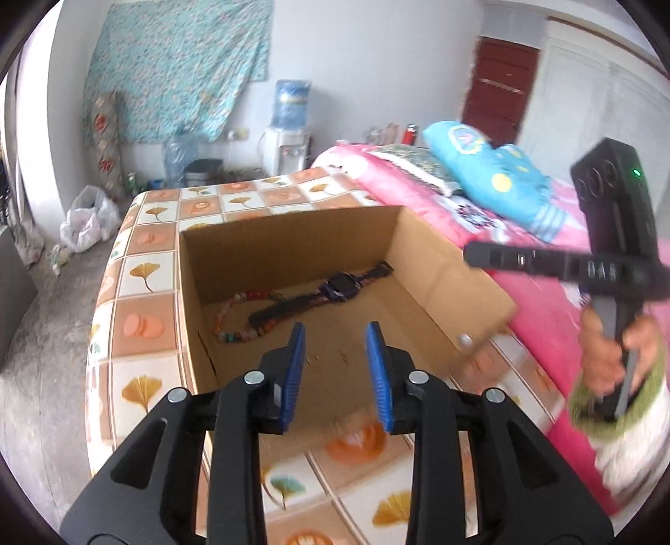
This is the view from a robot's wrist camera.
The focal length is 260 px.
> Straight-line distance, the cardboard box at (419,268) to the spot at (214,163)? [m]
1.571 meters.
> What is the distance between the camera and the watch at (335,287)? [m]
0.343 meters.
> Is the cardboard box at (419,268) more distant from the camera than 0.6 meters?
No.
> Between the watch at (335,287) and the spot at (249,68), how far is it? [m]
1.842 meters.
> closer to camera: the spot at (500,384) or the spot at (214,163)?
The spot at (500,384).
> From where the camera is, is the spot at (177,99) the more distant one compared to the spot at (324,315)?
Yes.
> The spot at (214,125) and the spot at (319,305): which one is nearer to the camera?
The spot at (319,305).
